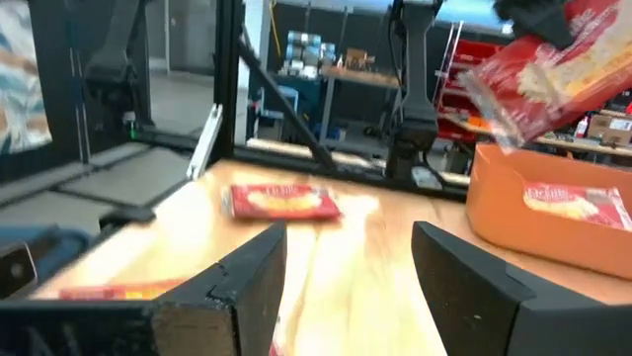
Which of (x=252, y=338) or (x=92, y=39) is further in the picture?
(x=92, y=39)

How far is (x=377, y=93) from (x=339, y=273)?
116.84 inches

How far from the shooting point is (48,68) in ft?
6.74

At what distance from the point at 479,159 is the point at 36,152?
8.604ft

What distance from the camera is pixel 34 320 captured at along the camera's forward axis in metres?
0.04

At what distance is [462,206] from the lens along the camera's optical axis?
58.5 cm

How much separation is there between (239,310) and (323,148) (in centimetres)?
55.5

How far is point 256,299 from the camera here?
0.234ft

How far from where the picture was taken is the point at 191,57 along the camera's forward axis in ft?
14.46

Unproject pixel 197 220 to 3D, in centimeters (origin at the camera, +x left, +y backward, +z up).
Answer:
(15.6, -41.7, -5.3)

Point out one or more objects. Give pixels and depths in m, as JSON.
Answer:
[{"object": "basket", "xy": [539, 222], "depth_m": 0.420}]

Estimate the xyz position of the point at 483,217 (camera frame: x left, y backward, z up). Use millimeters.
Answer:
(-245, -469, -55)

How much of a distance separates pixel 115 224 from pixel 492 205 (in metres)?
0.50

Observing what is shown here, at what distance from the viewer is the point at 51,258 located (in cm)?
29.1

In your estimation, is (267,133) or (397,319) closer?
(397,319)

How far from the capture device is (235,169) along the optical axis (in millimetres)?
598

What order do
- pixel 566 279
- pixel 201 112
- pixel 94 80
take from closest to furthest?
pixel 566 279, pixel 94 80, pixel 201 112

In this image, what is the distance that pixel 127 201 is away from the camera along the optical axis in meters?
2.04
